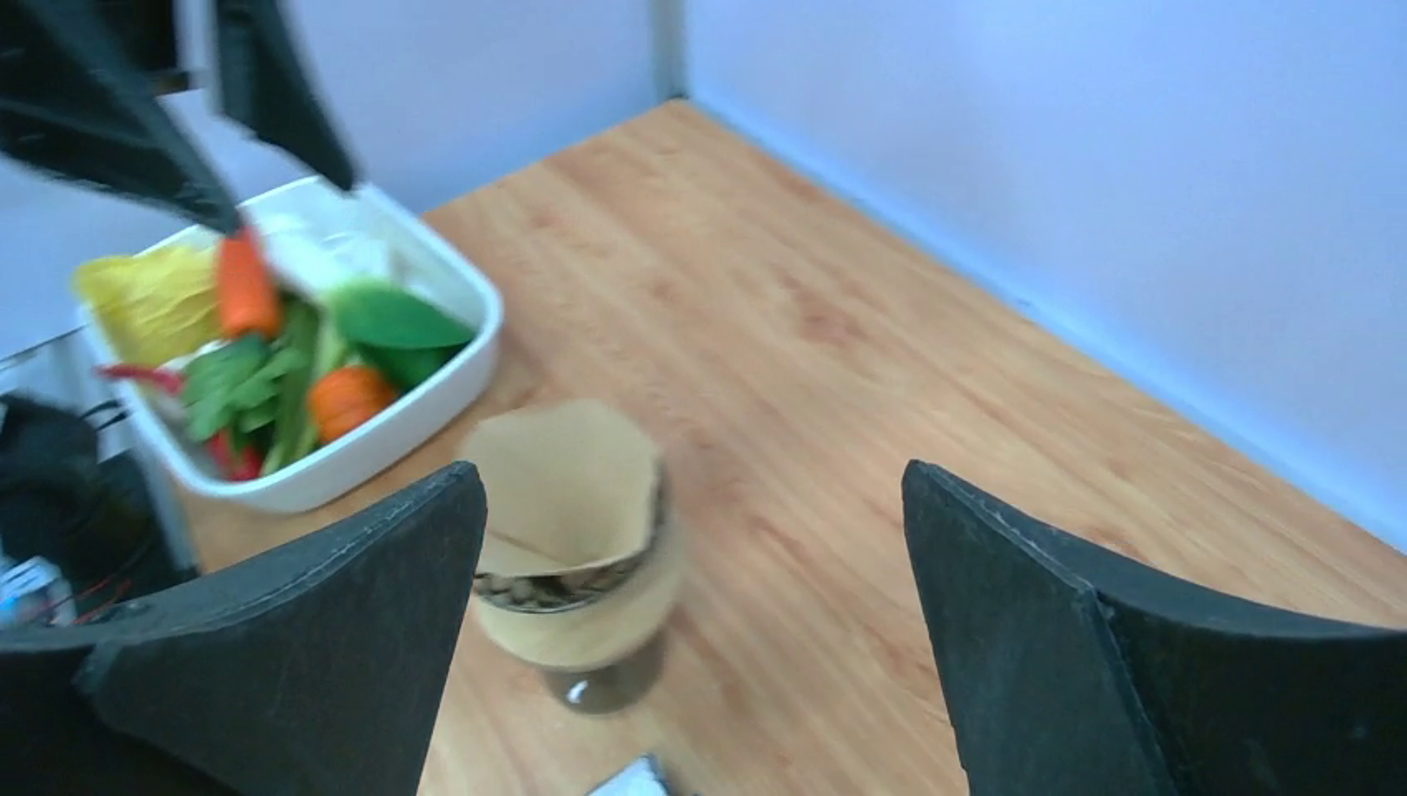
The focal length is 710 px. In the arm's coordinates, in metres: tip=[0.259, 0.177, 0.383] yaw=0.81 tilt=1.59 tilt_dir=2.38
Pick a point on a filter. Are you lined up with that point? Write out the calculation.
Filter: at (564, 490)
Going straight down, the gripper lands: below the picture
Error right in the picture ≈ -0.070 m
Error up in the picture ≈ 0.132 m
Picture right, in the arm's axes = (cos(yaw), sin(yaw)) = (cos(0.81), sin(0.81)) = (0.689, 0.724)
Picture up, in the arm's axes = (-sin(yaw), cos(yaw)) = (-0.724, 0.689)
Move = error right × picture right + error up × picture up = -0.070 × (0.689, 0.724) + 0.132 × (-0.724, 0.689) = (-0.144, 0.040) m
Target = tip + move = (0.259, 0.177) + (-0.144, 0.040) = (0.115, 0.217) m
Distance to move = √((-0.144)² + 0.040²) = 0.149 m
Lined up (within 0.02 m)? 0.149 ≥ 0.02, so no
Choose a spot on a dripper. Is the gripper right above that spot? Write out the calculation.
Dripper: at (581, 627)
Going straight down, the gripper lands: below the picture
Error right in the picture ≈ -0.056 m
Error up in the picture ≈ 0.059 m
Picture right, in the arm's axes = (cos(yaw), sin(yaw)) = (cos(0.81), sin(0.81)) = (0.689, 0.724)
Picture up, in the arm's axes = (-sin(yaw), cos(yaw)) = (-0.724, 0.689)
Move = error right × picture right + error up × picture up = -0.056 × (0.689, 0.724) + 0.059 × (-0.724, 0.689) = (-0.081, 0.000) m
Target = tip + move = (0.259, 0.177) + (-0.081, 0.000) = (0.178, 0.177) m
Distance to move = √((-0.081)² + 0.000²) = 0.081 m
Lined up (within 0.02 m)? 0.081 ≥ 0.02, so no
